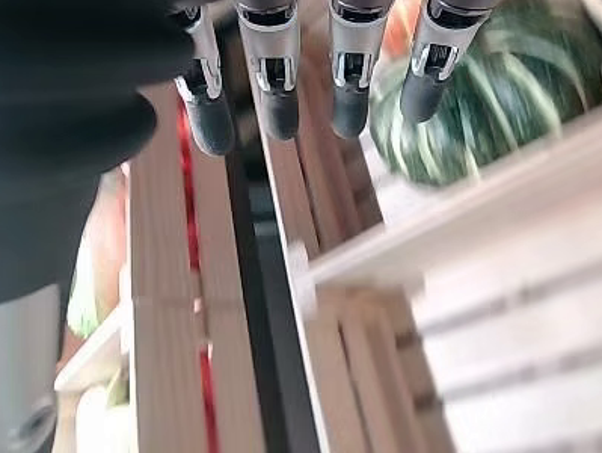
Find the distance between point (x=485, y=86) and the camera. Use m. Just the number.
0.396
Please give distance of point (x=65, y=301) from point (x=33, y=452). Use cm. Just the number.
2.5
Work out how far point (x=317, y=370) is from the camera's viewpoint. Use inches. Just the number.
17.8
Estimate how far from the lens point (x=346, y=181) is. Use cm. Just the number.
64.1
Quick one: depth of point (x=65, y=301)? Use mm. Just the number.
70
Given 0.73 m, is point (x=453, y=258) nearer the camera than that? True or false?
True
